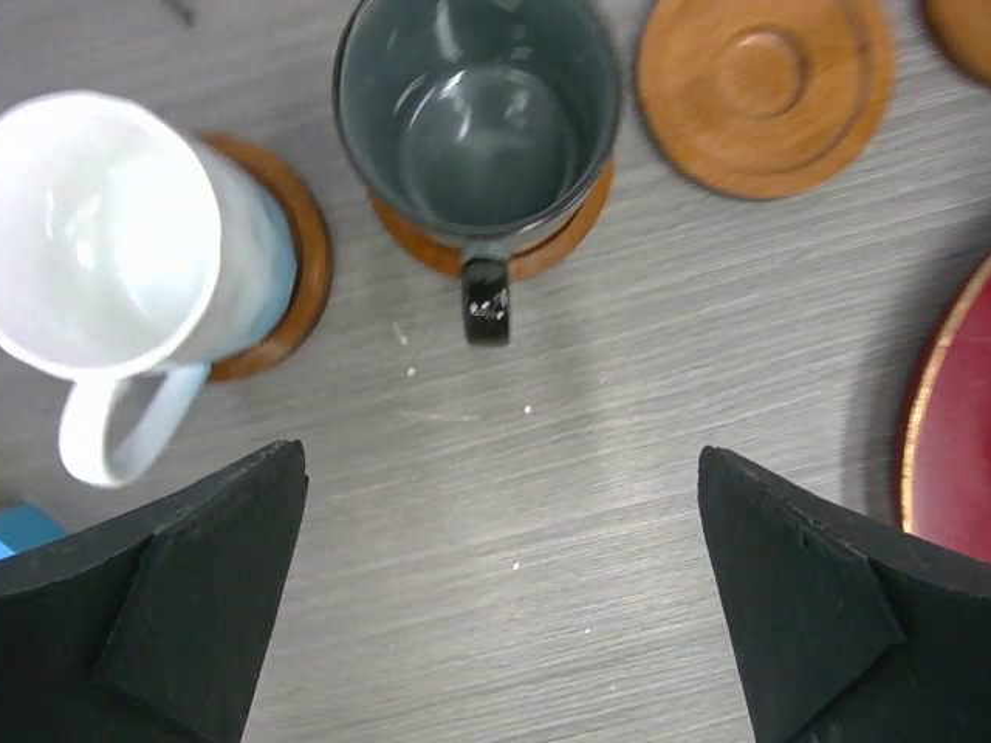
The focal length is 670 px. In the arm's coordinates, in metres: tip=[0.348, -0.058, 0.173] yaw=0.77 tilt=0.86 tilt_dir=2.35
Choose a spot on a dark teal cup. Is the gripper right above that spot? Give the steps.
Dark teal cup: at (476, 81)
Where the gripper would land: (509, 410)
Gap right in the picture ~ -0.013 m
Gap up in the picture ~ 0.141 m
Picture right, in the arm's axes = (cos(yaw), sin(yaw)) = (cos(0.77), sin(0.77)) = (0.718, 0.696)
Picture up, in the arm's axes = (-sin(yaw), cos(yaw)) = (-0.696, 0.718)
Move = gap right * picture right + gap up * picture up = -0.013 * (0.718, 0.696) + 0.141 * (-0.696, 0.718) = (-0.107, 0.092) m
Target = tip + move = (0.348, -0.058) + (-0.107, 0.092) = (0.241, 0.034) m
Length of the move = sqrt((-0.107)**2 + 0.092**2) = 0.141 m
Lined up (within 0.02 m)? 0.141 >= 0.02, so no
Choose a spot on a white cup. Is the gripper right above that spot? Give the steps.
White cup: at (121, 240)
Where the gripper would land: (509, 410)
Gap right in the picture ~ -0.129 m
Gap up in the picture ~ 0.064 m
Picture right, in the arm's axes = (cos(yaw), sin(yaw)) = (cos(0.77), sin(0.77)) = (0.718, 0.696)
Picture up, in the arm's axes = (-sin(yaw), cos(yaw)) = (-0.696, 0.718)
Move = gap right * picture right + gap up * picture up = -0.129 * (0.718, 0.696) + 0.064 * (-0.696, 0.718) = (-0.137, -0.044) m
Target = tip + move = (0.348, -0.058) + (-0.137, -0.044) = (0.211, -0.102) m
Length of the move = sqrt((-0.137)**2 + (-0.044)**2) = 0.144 m
Lined up (within 0.02 m)? 0.144 >= 0.02, so no
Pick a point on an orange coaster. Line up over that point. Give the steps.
Orange coaster: at (764, 76)
Where the gripper would land: (509, 410)
Gap right in the picture ~ 0.112 m
Gap up in the picture ~ 0.146 m
Picture right, in the arm's axes = (cos(yaw), sin(yaw)) = (cos(0.77), sin(0.77)) = (0.718, 0.696)
Picture up, in the arm's axes = (-sin(yaw), cos(yaw)) = (-0.696, 0.718)
Move = gap right * picture right + gap up * picture up = 0.112 * (0.718, 0.696) + 0.146 * (-0.696, 0.718) = (-0.021, 0.183) m
Target = tip + move = (0.348, -0.058) + (-0.021, 0.183) = (0.327, 0.125) m
Length of the move = sqrt((-0.021)**2 + 0.183**2) = 0.184 m
Lined up before moving (within 0.02 m)? 0.184 >= 0.02, so no
